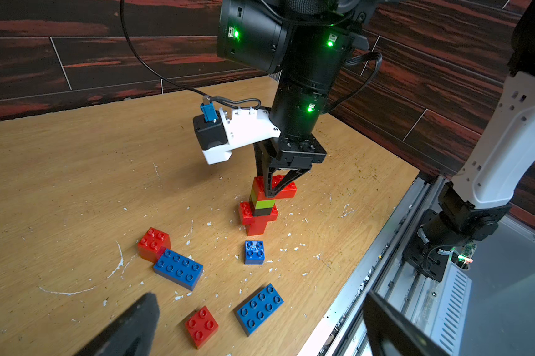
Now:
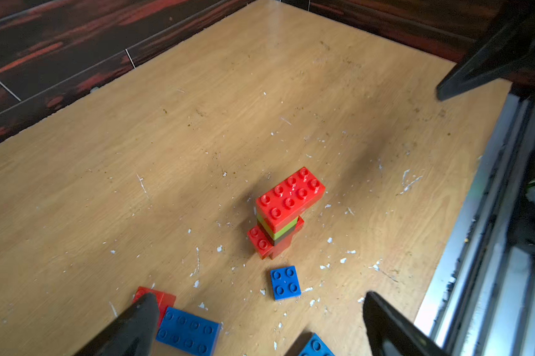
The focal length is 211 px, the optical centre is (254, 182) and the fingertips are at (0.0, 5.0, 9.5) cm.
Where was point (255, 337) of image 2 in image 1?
[226, 284]
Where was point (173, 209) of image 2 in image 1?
[178, 191]
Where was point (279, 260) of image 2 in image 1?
[252, 238]
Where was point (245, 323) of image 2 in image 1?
[220, 274]
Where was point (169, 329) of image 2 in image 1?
[166, 262]
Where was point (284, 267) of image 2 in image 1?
[256, 241]
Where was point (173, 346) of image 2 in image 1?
[167, 273]
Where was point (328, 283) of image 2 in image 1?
[284, 260]
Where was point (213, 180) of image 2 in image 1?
[211, 179]
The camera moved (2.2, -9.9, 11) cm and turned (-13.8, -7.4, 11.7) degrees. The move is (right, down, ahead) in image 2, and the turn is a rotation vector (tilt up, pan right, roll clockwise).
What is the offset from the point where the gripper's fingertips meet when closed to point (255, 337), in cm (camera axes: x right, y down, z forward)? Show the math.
Match in image 1: (226, 284)
Lens distortion: small
Corrected for the turn = (226, 284) rotated by (13.8, 7.4, -11.7) degrees = (269, 227)
Parallax in y = 227 - 337 = -110 px
Pixels from centre = 227 - 182 = 45 px
Depth = (focal length · move down - pixels from centre · move ahead) / parallax = (211 · (-9.9) - 45 · 11) / (-110) = (-2088.9 - 495) / (-110) = -2583.9 / (-110) = 23.5 cm
Right of the camera ≈ 0.0 cm
Down from the camera ≈ 16.3 cm
Offset = (right, down, depth) - fingertips = (0.0, 16.3, 23.5) - (0.0, 5.0, 9.5) = (0.0, 11.3, 14.0) cm
Would closing now pinch that exact spot? no
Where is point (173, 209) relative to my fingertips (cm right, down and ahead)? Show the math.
Match in image 1: (178, 191)
Lens distortion: small
Corrected for the turn = (178, 191) rotated by (13.8, 7.4, -11.7) degrees = (205, 153)
Parallax in y = 153 - 209 = -56 px
Pixels from centre = 153 - 182 = -29 px
Depth = (focal length · move down - pixels from centre · move ahead) / parallax = (211 · (-9.9) - (-29) · 11) / (-56) = (-2088.9 - (-319)) / (-56) = -1769.9 / (-56) = 31.6 cm
Right of the camera ≈ -12.3 cm
Down from the camera ≈ 3.9 cm
Offset = (right, down, depth) - fingertips = (-12.3, 3.9, 31.6) - (0.0, 5.0, 9.5) = (-12.3, -1.1, 22.1) cm
Would closing now pinch that exact spot? no
